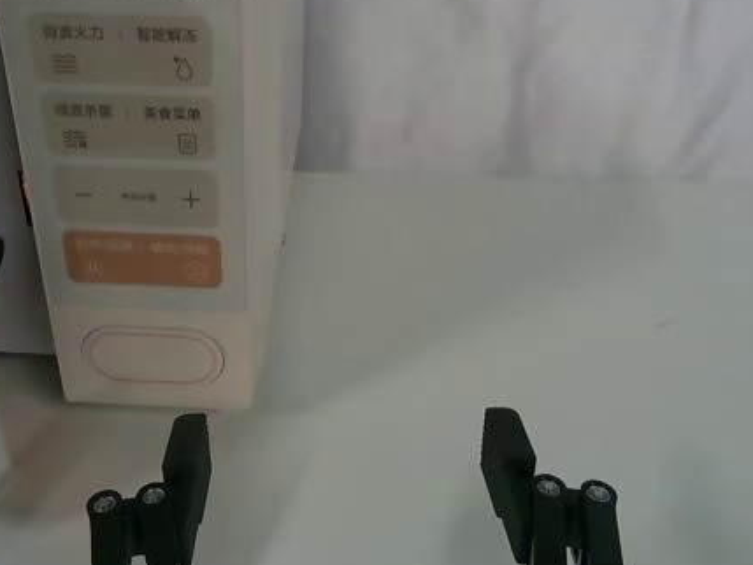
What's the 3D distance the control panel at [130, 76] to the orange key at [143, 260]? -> 0.071 m or so.
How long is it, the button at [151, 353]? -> Approximately 0.058 m.
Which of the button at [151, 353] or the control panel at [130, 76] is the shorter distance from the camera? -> That would be the control panel.
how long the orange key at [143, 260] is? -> around 0.059 m
